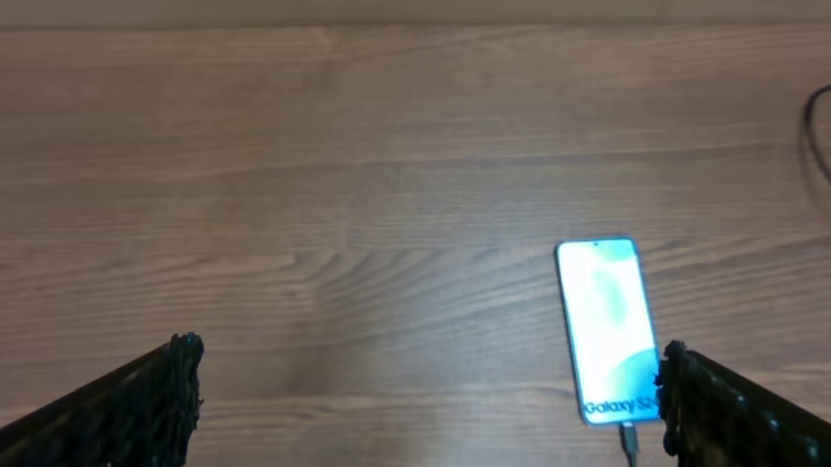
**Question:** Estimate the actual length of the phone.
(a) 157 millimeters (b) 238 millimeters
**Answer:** a

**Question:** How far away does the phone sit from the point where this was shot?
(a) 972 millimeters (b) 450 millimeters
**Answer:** b

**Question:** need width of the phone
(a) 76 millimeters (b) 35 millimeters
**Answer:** a

